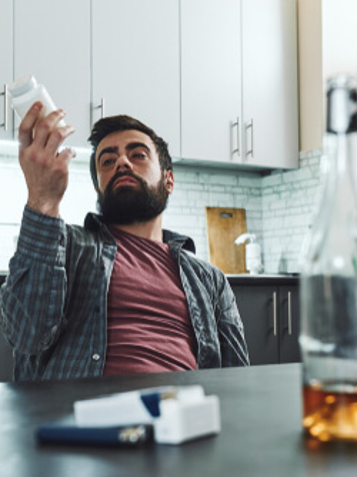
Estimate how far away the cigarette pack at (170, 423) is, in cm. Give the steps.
Endpoints: (74, 417), (220, 412)
True size ≈ 12.5 cm
Apparent size = √((220 − 74)² + (417 − 412)²) = 146 px
Focal length ≈ 710 px
Distance = focal length × true size / apparent size = 710 × 12.5 / 146 = 60.8 cm
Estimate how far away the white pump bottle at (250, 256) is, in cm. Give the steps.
Endpoints: (243, 233), (261, 273)
True size ≈ 23.9 cm
Apparent size = √((261 − 243)² + (273 − 233)²) = 44 px
Distance = focal length × true size / apparent size = 710 × 23.9 / 44 = 385.7 cm
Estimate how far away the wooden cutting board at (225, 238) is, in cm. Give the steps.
Endpoints: (225, 207), (229, 274)
True size ≈ 37.6 cm
Apparent size = √((229 − 225)² + (274 − 207)²) = 67 px
Distance = focal length × true size / apparent size = 710 × 37.6 / 67 = 398.4 cm
